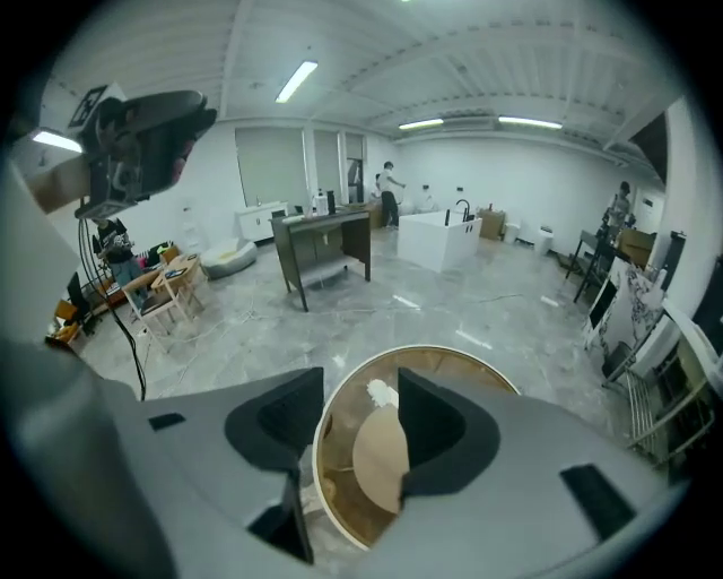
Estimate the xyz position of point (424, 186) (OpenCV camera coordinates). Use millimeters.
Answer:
(1848, -2945, 4366)

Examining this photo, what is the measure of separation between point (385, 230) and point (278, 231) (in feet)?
9.507

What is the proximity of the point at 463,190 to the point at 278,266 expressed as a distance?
456.7 cm

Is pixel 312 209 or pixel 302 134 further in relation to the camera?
pixel 302 134

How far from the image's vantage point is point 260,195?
3.031 metres

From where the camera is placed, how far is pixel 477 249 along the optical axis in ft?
8.494

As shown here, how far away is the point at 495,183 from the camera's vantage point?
295.2 cm

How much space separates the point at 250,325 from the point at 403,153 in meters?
5.803

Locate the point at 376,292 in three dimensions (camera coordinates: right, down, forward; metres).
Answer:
(0.150, 0.052, 1.599)

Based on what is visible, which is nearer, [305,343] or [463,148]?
[305,343]

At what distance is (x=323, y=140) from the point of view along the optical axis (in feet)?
10.775

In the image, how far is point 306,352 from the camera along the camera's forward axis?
103.7cm

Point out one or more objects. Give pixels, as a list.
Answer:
- trash (383, 395)

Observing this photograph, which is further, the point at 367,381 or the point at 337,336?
the point at 337,336

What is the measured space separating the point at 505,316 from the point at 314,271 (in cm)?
177.1

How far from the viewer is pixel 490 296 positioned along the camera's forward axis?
143.1cm

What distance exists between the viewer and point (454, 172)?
3.565m

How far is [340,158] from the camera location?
12.217 ft
